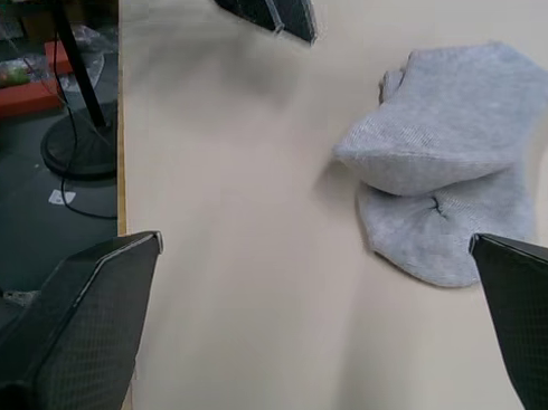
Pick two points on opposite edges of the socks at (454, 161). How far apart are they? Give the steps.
Physical span ≈ 9.9 cm
Endpoints: (342, 139), (535, 178)
Span in the image = √((535 - 342)² + (178 - 139)²) = 197 px
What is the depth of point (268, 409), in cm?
14.5
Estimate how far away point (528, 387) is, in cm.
7.9
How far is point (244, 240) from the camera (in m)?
0.195
